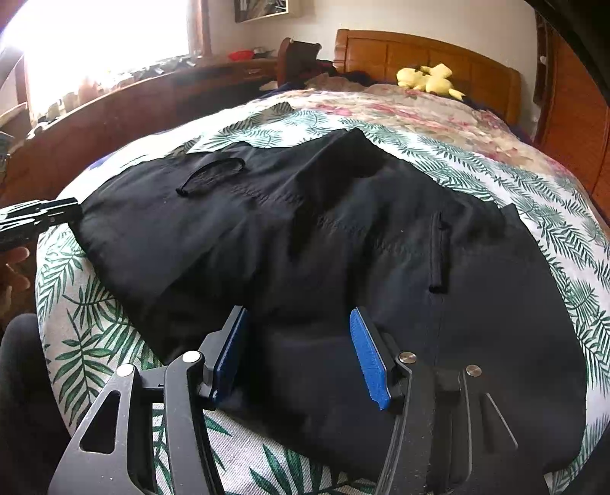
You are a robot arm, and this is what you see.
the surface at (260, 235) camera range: 147 mm
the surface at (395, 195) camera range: 193 mm
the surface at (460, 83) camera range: 973 mm
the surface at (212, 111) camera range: 1189 mm
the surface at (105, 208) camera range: 168 mm
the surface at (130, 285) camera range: 125 mm
